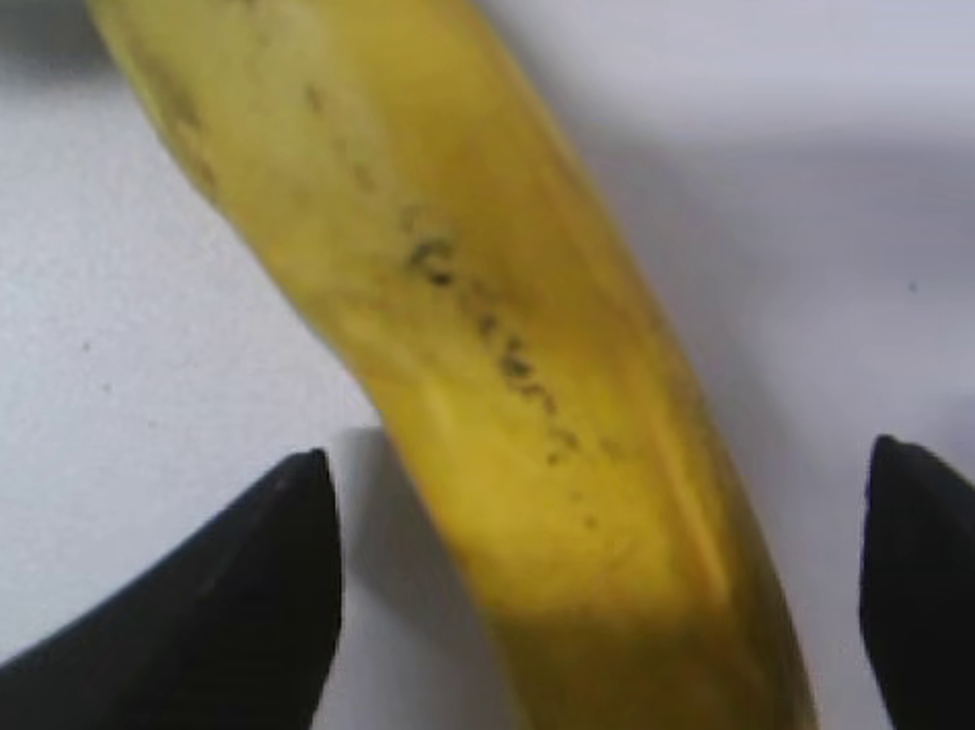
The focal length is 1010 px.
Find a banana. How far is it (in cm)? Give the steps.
Position in the image: (463, 260)
Opposite edges: (362, 385), (622, 238)
Apparent span = sqrt((622 - 362)^2 + (385 - 238)^2) = 299 px
Physical span ≈ 3.2 cm
Distance from the camera = focal length * physical span / apparent span = 1010 * 3.2 / 299 = 10.8 cm
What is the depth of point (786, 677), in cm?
11.1
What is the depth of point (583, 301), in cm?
10.4
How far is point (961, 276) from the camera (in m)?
0.150
